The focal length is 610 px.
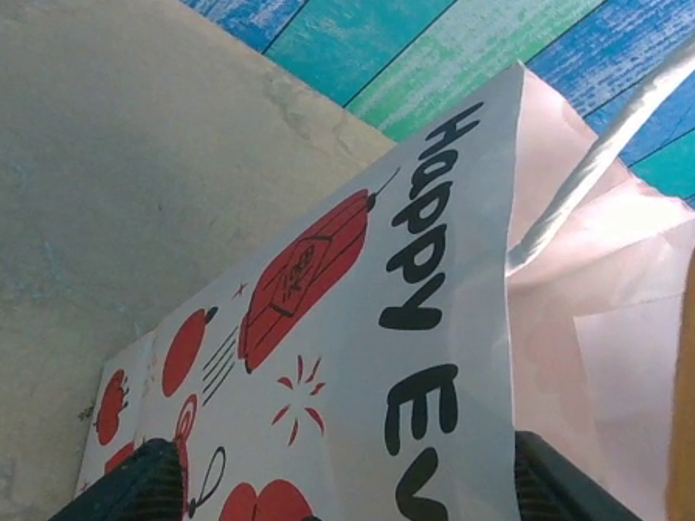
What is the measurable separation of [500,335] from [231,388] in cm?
9.1

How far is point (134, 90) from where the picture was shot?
41.3 cm

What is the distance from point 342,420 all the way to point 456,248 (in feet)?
0.136

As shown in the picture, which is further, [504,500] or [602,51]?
[602,51]

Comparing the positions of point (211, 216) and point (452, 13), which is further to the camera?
point (452, 13)

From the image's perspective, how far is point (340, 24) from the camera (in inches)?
20.49

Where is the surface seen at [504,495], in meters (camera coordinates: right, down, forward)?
(0.023, 0.035, 0.089)

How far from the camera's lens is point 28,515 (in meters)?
0.269

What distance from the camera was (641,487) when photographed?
20.2 cm

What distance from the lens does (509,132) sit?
119 mm

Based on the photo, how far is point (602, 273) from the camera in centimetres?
20.1

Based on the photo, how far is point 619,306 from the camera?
0.197 metres

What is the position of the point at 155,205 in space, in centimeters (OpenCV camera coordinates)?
(-12.3, -3.5, 38.6)

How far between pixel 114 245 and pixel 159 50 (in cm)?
17.3

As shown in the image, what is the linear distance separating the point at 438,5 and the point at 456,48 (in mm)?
47

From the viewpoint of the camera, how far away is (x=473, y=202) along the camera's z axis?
0.114 metres

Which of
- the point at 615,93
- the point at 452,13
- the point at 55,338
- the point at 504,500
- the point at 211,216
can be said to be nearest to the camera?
the point at 504,500

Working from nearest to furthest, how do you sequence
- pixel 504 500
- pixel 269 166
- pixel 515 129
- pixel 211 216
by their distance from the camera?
1. pixel 504 500
2. pixel 515 129
3. pixel 211 216
4. pixel 269 166

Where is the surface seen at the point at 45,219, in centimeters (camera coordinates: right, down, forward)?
(-16.8, -2.3, 33.3)

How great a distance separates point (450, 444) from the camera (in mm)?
99

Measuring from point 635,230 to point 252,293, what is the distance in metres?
0.123

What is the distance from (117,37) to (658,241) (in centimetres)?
37.9

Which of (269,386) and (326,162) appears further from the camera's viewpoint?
(326,162)
